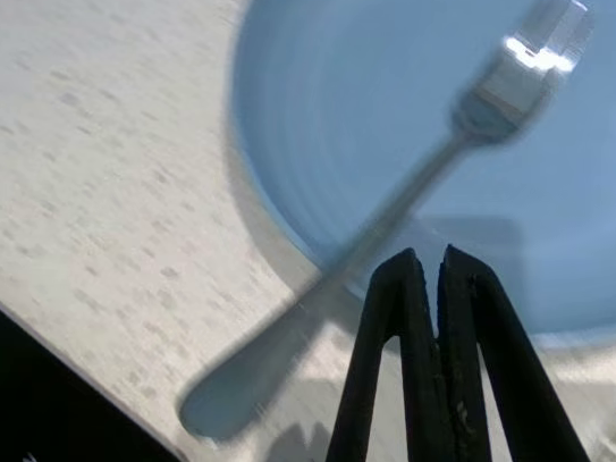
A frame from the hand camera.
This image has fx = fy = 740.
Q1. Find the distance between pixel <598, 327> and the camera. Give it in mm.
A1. 206

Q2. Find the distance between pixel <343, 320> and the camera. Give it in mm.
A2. 236

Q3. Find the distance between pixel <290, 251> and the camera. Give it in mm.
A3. 252

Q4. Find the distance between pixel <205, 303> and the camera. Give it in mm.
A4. 249

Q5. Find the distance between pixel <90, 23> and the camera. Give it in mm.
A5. 301

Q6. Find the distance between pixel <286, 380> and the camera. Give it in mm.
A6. 233

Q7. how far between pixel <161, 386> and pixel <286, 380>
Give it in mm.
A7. 41

